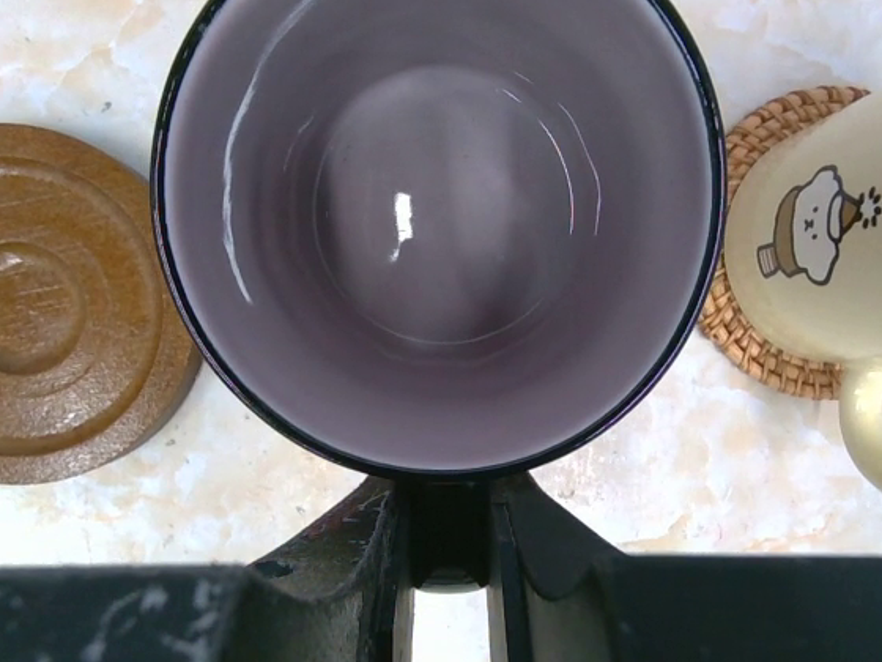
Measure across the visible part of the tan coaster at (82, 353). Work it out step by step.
Real size ~ 9.9 cm
Edges: (84, 144), (84, 470)
Size in pixels = 470 - 144 = 326 px
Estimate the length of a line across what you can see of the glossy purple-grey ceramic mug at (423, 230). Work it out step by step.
Real size ~ 8.5 cm
Edges: (158, 230), (718, 230)
Size in pixels = 718 - 158 = 560 px
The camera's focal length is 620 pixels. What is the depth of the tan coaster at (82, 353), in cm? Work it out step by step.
Distance from the camera = focal length * real size / size in pixels = 620 * 9.9 / 326 = 18.8 cm
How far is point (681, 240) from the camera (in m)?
0.10
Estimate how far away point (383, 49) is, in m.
0.11
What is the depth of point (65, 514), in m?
0.20
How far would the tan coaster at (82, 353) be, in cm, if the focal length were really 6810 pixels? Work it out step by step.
Distance from the camera = focal length * real size / size in pixels = 6810 * 9.9 / 326 = 206.8 cm
